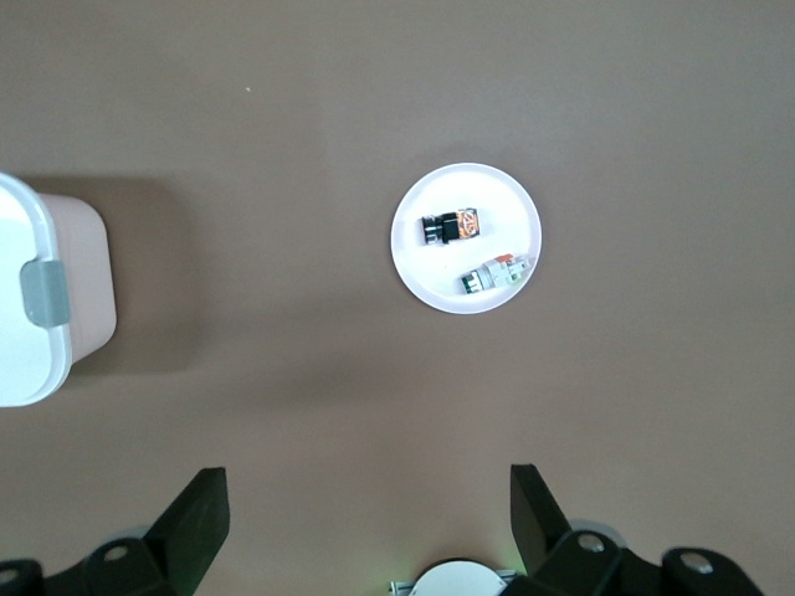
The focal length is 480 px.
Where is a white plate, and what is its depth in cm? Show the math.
Location: (431, 270)
Endpoints: (466, 163), (466, 313)
Span in pixels = 313 - 163 = 150 px
Real span ~ 18.4 cm
Depth = focal length * real span / span in pixels = 480 * 18.4 / 150 = 58.9 cm
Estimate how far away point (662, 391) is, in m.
0.64
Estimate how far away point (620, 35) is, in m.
0.56
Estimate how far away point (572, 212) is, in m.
0.60
